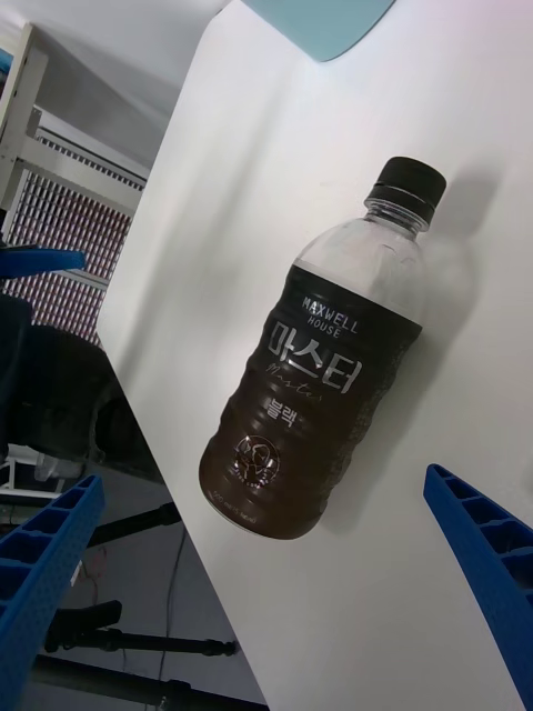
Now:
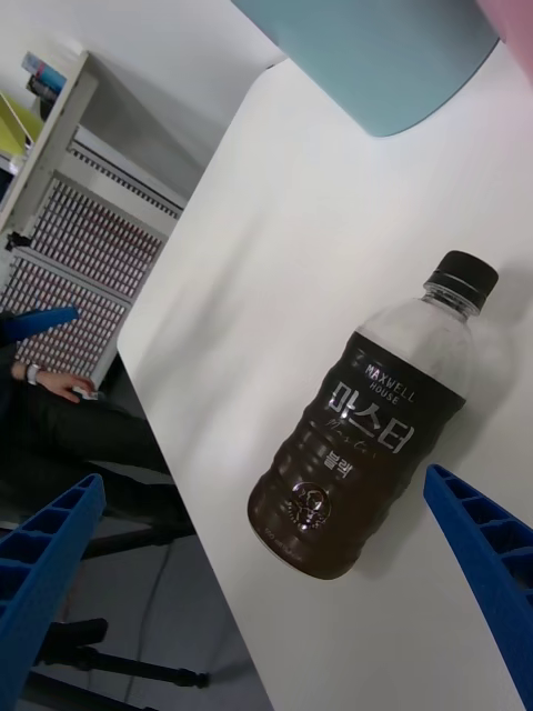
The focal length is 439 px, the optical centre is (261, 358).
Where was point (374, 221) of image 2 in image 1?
[325, 153]
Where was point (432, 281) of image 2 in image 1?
[373, 196]
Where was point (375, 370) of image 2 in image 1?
[312, 302]
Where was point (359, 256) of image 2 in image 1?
[312, 193]
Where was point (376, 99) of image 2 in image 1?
[314, 13]
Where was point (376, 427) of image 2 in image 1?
[319, 365]
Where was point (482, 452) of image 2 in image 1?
[445, 383]
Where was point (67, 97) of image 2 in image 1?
[17, 76]
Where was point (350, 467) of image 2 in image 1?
[295, 414]
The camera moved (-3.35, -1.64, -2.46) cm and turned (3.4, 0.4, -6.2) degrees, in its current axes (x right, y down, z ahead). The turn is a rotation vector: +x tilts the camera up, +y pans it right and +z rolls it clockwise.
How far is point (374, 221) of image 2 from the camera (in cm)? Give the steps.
Same point in image 1: (325, 153)
Lens distortion: small
With the camera's turn undone = (325, 153) rotated by (-3.4, -0.4, 6.2) degrees = (340, 192)
Disparity in x = 340 - 374 = -34 px
Pixels from centre = 340 - 261 = 79 px
Depth = (focal length * move right - pixels from centre * move ahead) / disparity = (439 * (-3.35) - 79 * (-2.46)) / (-34) = (-1470.65 - (-194.34)) / (-34) = -1276.31 / (-34) = 37.5 cm
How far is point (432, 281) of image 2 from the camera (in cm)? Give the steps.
Same point in image 1: (373, 196)
Lens distortion: small
With the camera's turn undone = (373, 196) rotated by (-3.4, -0.4, 6.2) degrees = (383, 238)
Disparity in x = 383 - 432 = -49 px
Pixels from centre = 383 - 261 = 122 px
Depth = (focal length * move right - pixels from centre * move ahead) / disparity = (439 * (-3.35) - 122 * (-2.46)) / (-49) = (-1470.65 - (-300.12)) / (-49) = -1170.53 / (-49) = 23.9 cm
